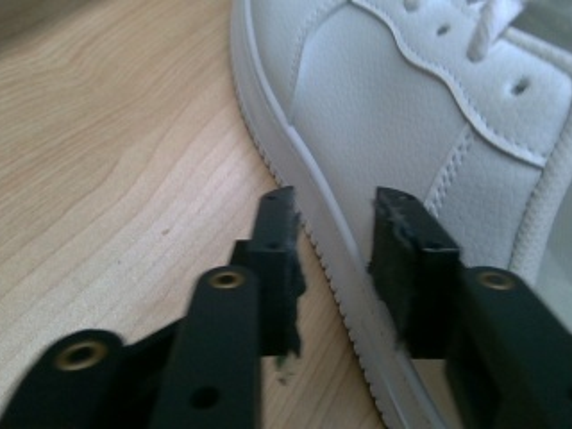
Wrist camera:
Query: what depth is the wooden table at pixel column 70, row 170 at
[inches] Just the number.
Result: 6.0
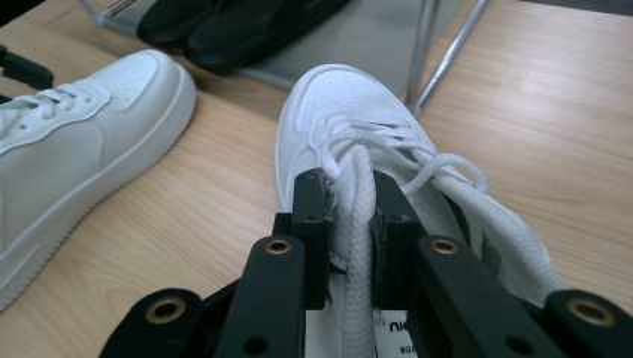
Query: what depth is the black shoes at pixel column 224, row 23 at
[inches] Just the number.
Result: 14.0
